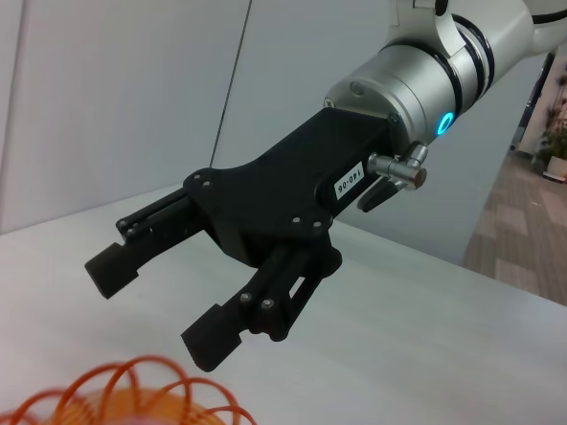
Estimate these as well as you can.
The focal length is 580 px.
The segment joining the surface at (510, 241) and the surface at (17, 290) has a length of 2.959 m.
Seen from the camera, the surface at (17, 290) lies at a depth of 0.434 m.
Along the camera's viewing axis, the surface at (341, 365) is 0.457 m out.
Between the surface at (378, 360) and the surface at (554, 118), the object deeper in the scene is the surface at (554, 118).
The z-distance from the camera to the surface at (286, 182) is 0.243 m.
The picture puts the surface at (0, 129) at a depth of 0.468 m.
The distance between the lens and the surface at (510, 241) is 3.055 m.
